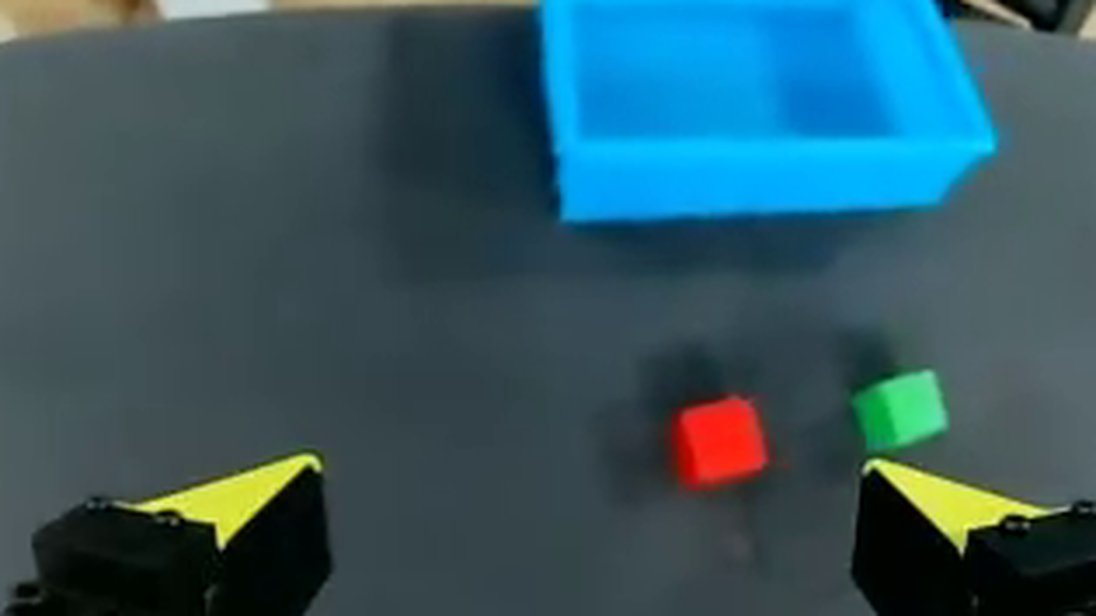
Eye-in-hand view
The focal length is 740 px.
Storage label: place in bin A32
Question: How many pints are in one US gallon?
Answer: There are 8 US pints in one US gallon.

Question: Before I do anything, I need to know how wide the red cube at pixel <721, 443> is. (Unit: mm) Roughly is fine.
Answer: ~38 millimetres

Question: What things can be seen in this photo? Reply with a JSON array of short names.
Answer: ["blue open box", "red cube", "green cube", "black and yellow gripper fingers", "dark grey surface"]

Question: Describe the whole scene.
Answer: A dark grey surface holds an open blue box near the top and two small cubes, one red and one green, below it. The black and yellow fingers of a gripper reach in from the bottom left and bottom right. Some blurry tan, white and dark shapes show along the top edge.

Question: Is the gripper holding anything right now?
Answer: No, the gripper is open and nothing is held between its fingers.

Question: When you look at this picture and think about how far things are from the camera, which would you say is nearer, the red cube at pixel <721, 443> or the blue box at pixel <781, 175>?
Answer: the red cube

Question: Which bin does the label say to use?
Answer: The label says to use bin A32.

